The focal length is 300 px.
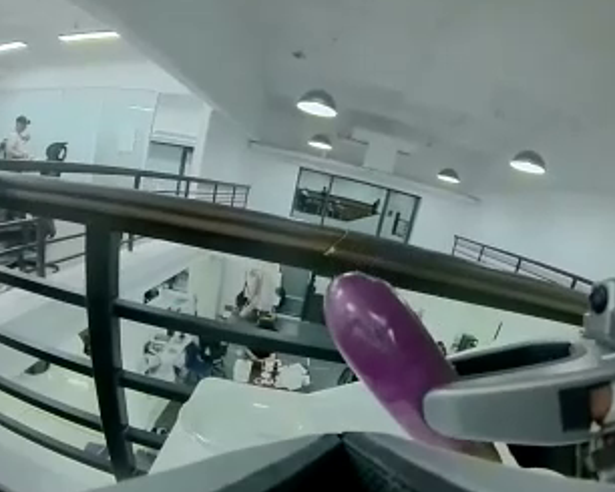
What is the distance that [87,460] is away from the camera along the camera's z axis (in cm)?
65.6

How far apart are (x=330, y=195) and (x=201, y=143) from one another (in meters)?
3.699

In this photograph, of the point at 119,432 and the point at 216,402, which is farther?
the point at 119,432

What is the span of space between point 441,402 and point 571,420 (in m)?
0.058

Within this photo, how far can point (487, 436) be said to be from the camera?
10.0 cm

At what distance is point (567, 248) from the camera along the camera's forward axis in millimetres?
4441

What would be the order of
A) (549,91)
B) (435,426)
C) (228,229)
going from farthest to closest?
(549,91) → (228,229) → (435,426)

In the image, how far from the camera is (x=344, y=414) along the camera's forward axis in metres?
0.413

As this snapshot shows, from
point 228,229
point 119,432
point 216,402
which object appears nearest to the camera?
point 216,402

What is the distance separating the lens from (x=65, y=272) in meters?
2.352

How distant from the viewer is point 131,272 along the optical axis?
3053 mm

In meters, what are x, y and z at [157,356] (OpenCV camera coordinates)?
(-2.302, 1.608, 4.212)

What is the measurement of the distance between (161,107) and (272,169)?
10.236ft

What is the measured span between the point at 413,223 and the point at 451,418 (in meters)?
8.257

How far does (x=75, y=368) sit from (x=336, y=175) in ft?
24.902

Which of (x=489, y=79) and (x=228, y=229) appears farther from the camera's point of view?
(x=489, y=79)

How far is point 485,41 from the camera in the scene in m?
3.125

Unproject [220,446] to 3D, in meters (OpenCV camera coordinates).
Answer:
(-0.110, 0.234, 0.309)

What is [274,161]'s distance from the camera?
7.735 m

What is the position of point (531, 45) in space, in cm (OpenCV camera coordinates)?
(257.8, -254.5, 281.7)

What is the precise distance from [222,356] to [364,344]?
600.9 cm

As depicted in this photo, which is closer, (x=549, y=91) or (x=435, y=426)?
(x=435, y=426)

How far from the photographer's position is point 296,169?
307.06 inches
